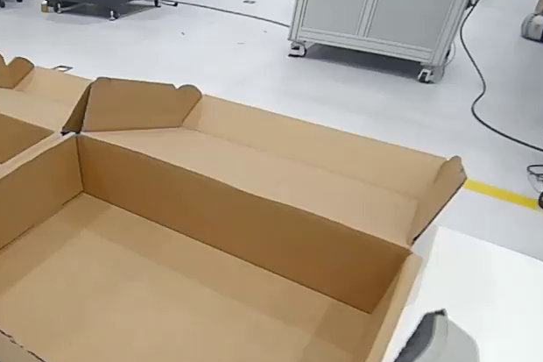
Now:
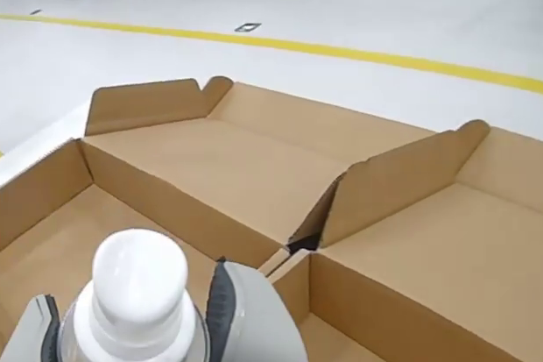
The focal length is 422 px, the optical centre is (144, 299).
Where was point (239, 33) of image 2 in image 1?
[54, 70]
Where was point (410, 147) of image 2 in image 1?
[144, 85]
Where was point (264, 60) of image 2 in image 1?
hidden
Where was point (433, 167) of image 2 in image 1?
[164, 108]
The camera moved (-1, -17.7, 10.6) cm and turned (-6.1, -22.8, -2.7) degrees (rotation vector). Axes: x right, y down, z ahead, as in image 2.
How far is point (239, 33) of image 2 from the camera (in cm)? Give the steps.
Match in image 1: (54, 70)
Lens distortion: too large to triangulate
Depth ≈ 229.7 cm
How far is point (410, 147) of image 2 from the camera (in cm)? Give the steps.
Match in image 1: (144, 85)
Lens distortion: too large to triangulate
Depth ≈ 31.1 cm
